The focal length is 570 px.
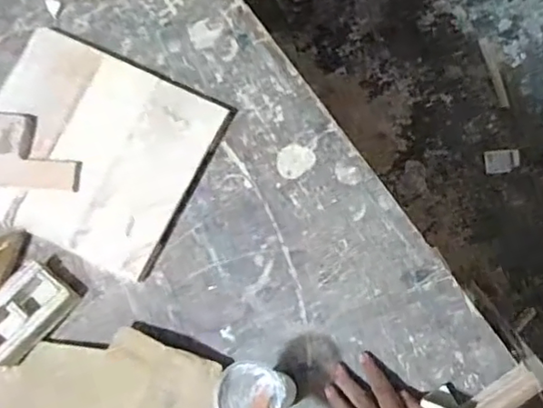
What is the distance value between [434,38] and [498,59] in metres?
0.193

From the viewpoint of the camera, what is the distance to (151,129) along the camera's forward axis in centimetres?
80.0

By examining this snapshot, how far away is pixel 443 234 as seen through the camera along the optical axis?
152.3 cm

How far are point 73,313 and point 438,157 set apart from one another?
3.597 ft

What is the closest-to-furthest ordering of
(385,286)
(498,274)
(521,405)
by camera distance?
1. (521,405)
2. (385,286)
3. (498,274)

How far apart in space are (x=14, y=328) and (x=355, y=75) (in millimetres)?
1214

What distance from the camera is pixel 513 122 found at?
1524mm

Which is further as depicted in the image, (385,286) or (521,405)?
(385,286)

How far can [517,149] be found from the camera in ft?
4.872

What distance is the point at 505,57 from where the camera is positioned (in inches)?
62.04

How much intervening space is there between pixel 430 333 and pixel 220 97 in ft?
1.311

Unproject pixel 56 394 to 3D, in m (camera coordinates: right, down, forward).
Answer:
(-0.245, 0.233, 0.746)

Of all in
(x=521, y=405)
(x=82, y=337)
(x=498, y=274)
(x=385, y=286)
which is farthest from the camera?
(x=498, y=274)

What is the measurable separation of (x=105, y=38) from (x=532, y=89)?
1.144m

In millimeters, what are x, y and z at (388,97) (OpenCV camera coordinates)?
(342, -297, 1648)

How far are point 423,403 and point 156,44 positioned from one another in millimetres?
578

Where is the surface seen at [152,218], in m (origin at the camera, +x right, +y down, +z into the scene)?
(-0.135, 0.024, 0.773)

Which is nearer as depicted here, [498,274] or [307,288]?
[307,288]

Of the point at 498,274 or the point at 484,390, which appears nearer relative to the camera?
the point at 484,390

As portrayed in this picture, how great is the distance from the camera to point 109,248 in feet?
2.542

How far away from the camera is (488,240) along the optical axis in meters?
1.476

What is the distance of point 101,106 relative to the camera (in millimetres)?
821

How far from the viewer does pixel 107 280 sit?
0.771m
